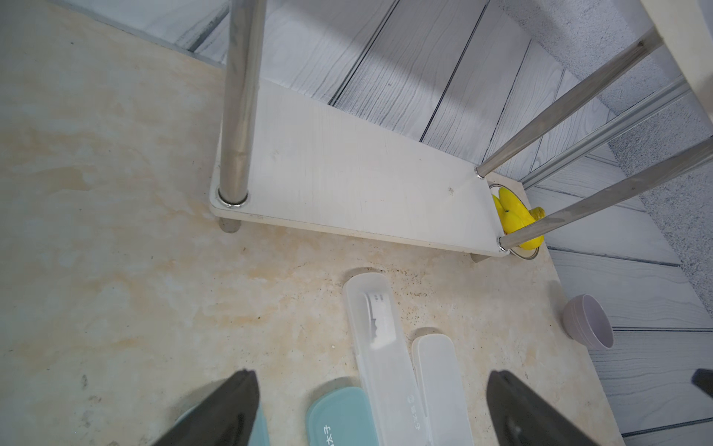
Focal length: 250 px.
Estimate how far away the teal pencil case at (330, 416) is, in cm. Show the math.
True span ≈ 7.6 cm
Endpoints: (306, 416), (372, 416)
Span in the image = 372 - 306 = 66 px
Distance = focal length * true span / span in the image = 250 * 7.6 / 66 = 28.8 cm
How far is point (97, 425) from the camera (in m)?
0.20
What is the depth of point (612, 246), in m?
0.62
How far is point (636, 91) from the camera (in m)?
0.56
